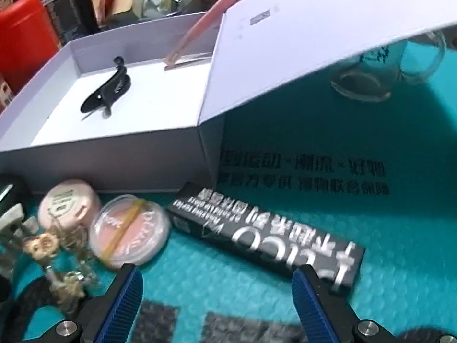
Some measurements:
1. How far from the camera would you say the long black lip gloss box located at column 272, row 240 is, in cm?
That's 15.3 centimeters.
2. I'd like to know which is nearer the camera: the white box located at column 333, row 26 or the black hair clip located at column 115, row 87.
The white box sits closer.
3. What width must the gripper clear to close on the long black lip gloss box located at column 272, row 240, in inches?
I'd put it at 1.1 inches.
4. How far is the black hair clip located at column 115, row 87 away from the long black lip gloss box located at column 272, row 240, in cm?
I'd say 24.4 centimeters.
